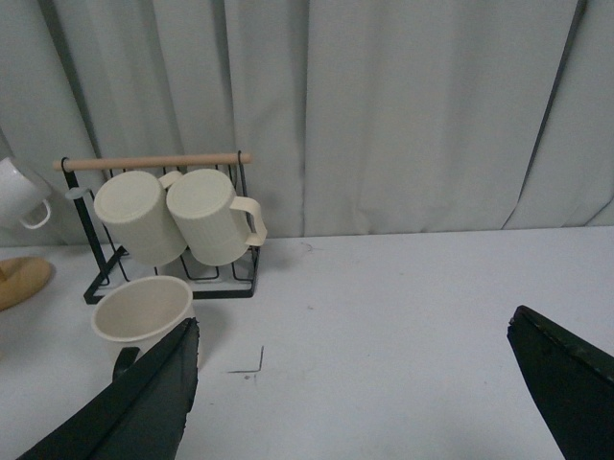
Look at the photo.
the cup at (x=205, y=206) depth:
409 millimetres.
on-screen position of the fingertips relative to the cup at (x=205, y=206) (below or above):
Below.
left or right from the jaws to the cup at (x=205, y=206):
Left.
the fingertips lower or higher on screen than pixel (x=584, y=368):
Higher.
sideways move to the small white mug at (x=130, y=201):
200 millimetres to the left.
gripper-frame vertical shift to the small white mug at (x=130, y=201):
106 millimetres down.
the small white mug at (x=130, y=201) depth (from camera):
412 millimetres.
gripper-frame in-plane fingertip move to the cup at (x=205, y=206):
118 millimetres to the left and 109 millimetres down.
